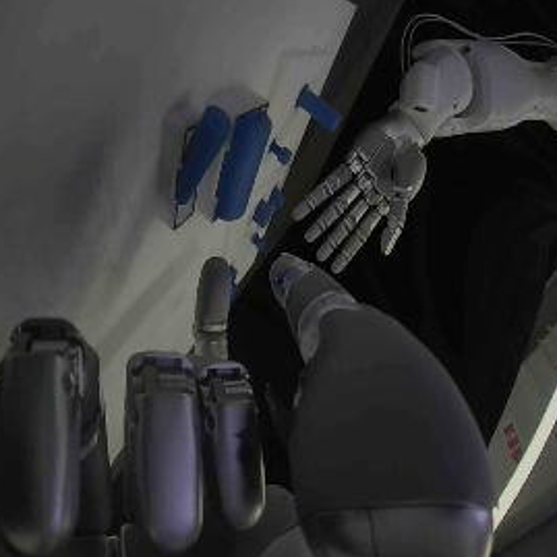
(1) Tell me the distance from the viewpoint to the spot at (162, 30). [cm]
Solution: Roughly 9 cm
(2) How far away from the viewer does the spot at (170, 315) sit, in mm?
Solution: Roughly 273 mm
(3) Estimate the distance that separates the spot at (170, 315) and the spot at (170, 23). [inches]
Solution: Roughly 9 in
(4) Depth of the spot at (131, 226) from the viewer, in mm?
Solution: Roughly 143 mm
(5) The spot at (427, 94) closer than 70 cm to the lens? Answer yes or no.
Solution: Yes
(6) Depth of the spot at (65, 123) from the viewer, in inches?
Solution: Roughly 3 in
